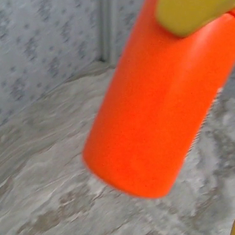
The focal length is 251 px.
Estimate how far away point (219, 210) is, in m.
0.348
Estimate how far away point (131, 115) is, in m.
0.113
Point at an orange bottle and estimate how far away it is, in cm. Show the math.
Position in the image: (155, 107)
Edge pixels: (121, 58), (214, 99)
Span in the image = √((214 − 121)² + (99 − 58)²) = 102 px
Real span ≈ 4.7 cm
Distance = focal length × real span ÷ span in the image = 251 × 4.7 ÷ 102 = 11.6 cm
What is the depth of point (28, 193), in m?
0.370
